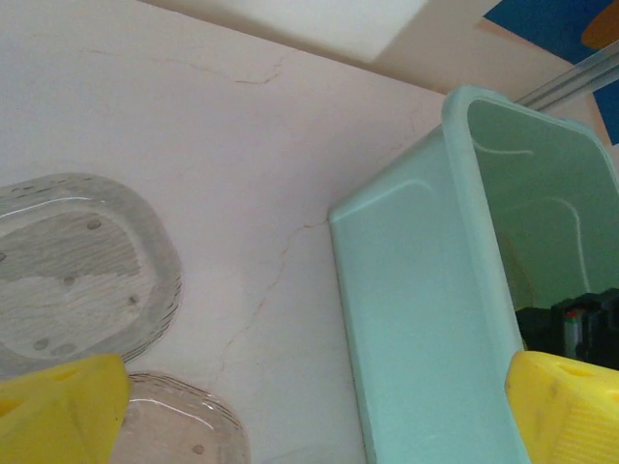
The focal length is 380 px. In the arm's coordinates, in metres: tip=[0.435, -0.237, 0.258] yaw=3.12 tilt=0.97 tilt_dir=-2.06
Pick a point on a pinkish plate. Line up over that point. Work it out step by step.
Pinkish plate: at (185, 425)
Going straight down, the gripper lands at: (142, 379)
Gap right in the picture: about 0.035 m
Gap up in the picture: about -0.032 m
Picture right, in the arm's axes = (cos(yaw), sin(yaw)) = (cos(3.12), sin(3.12)) = (-1.000, 0.022)
Picture up, in the arm's axes = (-sin(yaw), cos(yaw)) = (-0.022, -1.000)
Move = gap right * picture right + gap up * picture up = 0.035 * (-1.000, 0.022) + (-0.032) * (-0.022, -1.000) = (-0.034, 0.033) m
Goal = tip + move = (0.435, -0.237) + (-0.034, 0.033) = (0.401, -0.204) m
Distance to move = sqrt((-0.034)^2 + 0.033^2) = 0.047 m
Lined up before the move (within 0.02 m)? 0.047 >= 0.02, so no
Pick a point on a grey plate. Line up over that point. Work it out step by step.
Grey plate: at (78, 272)
Going straight down, the gripper lands at: (142, 379)
Gap right in the picture: about -0.056 m
Gap up in the picture: about 0.074 m
Picture right, in the arm's axes = (cos(yaw), sin(yaw)) = (cos(3.12), sin(3.12)) = (-1.000, 0.022)
Picture up, in the arm's axes = (-sin(yaw), cos(yaw)) = (-0.022, -1.000)
Move = gap right * picture right + gap up * picture up = -0.056 * (-1.000, 0.022) + 0.074 * (-0.022, -1.000) = (0.054, -0.075) m
Goal = tip + move = (0.435, -0.237) + (0.054, -0.075) = (0.489, -0.312) m
Distance to move = sqrt(0.054^2 + (-0.075)^2) = 0.092 m
Lined up before the move (within 0.02 m)? 0.092 >= 0.02, so no
